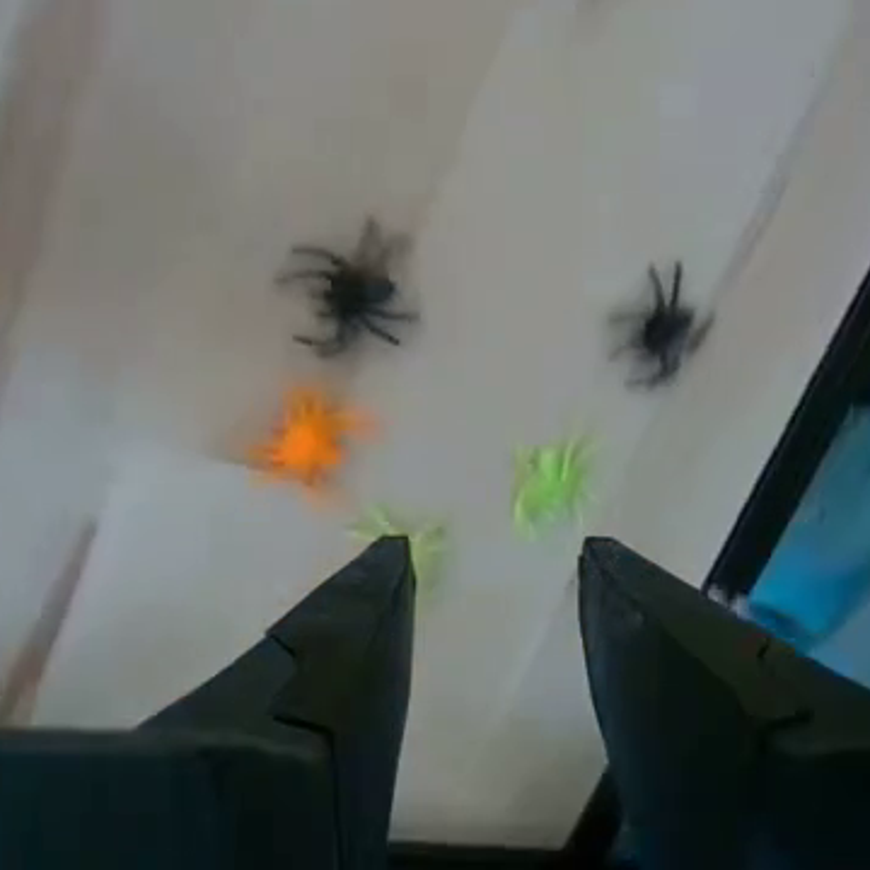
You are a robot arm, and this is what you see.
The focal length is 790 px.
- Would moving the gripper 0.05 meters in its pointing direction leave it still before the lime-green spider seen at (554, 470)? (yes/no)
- Yes
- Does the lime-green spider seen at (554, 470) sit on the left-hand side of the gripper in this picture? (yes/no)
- No
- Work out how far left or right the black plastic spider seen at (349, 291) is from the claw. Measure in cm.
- About 3.1 centimeters to the left, I think.
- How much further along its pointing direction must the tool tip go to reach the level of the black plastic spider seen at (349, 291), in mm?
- The black plastic spider seen at (349, 291): 94 millimeters.
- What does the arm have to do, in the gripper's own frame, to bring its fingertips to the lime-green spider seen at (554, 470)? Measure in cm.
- Go 2.5 centimeters to the right, 3.1 centimeters down and 11.8 centimeters forward.
